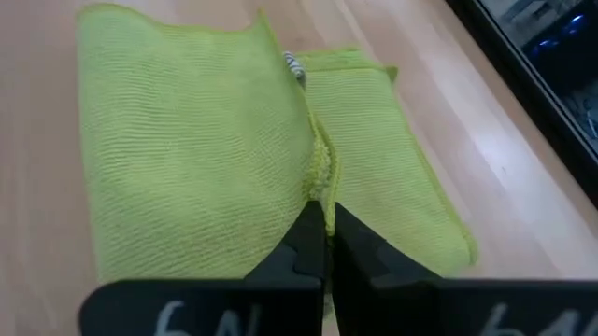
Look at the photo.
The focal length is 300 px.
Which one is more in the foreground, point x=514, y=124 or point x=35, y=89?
Point x=35, y=89.
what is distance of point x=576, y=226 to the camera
About 25.2 centimeters.
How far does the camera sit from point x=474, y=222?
About 21.1 centimeters.
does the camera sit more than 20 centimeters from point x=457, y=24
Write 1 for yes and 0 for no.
1
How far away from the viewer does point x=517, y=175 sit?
About 25.2 centimeters.
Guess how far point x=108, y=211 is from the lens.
About 11.4 centimeters.
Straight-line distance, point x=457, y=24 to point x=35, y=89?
About 37.0 centimeters.
